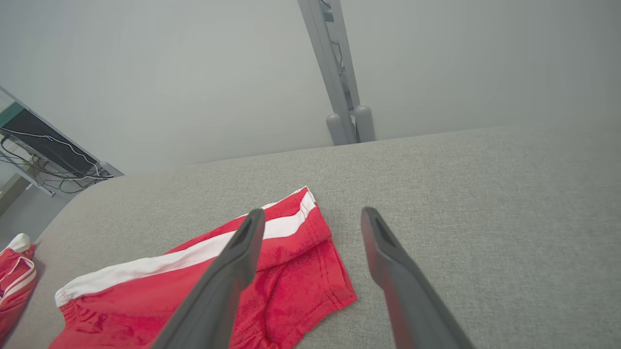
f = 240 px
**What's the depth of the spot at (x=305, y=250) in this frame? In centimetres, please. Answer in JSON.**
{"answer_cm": 19.8}

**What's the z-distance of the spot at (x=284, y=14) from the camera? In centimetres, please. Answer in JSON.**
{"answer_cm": 43.7}

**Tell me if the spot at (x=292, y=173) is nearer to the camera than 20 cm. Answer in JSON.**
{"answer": false}

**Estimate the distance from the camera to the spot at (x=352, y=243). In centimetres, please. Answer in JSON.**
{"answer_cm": 22.3}

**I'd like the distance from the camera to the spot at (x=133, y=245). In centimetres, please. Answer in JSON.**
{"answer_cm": 33.8}

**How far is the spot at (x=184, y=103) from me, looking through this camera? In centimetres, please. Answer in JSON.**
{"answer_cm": 63.0}

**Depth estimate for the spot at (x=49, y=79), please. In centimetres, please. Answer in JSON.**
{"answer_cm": 62.2}

